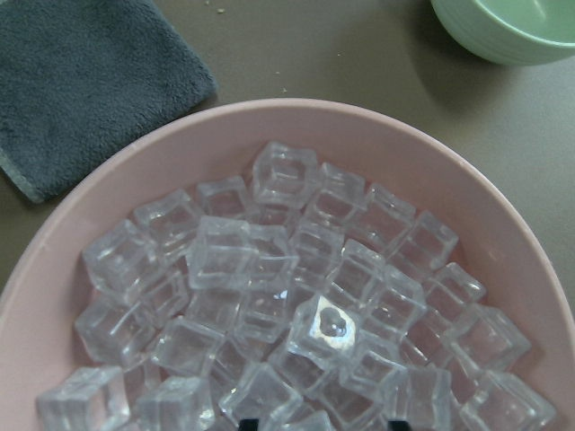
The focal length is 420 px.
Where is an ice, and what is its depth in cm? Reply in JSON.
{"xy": [88, 403], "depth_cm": 14.7}
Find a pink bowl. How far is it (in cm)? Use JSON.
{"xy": [212, 144], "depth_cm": 16.0}
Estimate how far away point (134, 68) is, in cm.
24.0
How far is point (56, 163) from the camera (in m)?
0.221
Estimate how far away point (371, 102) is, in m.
0.271
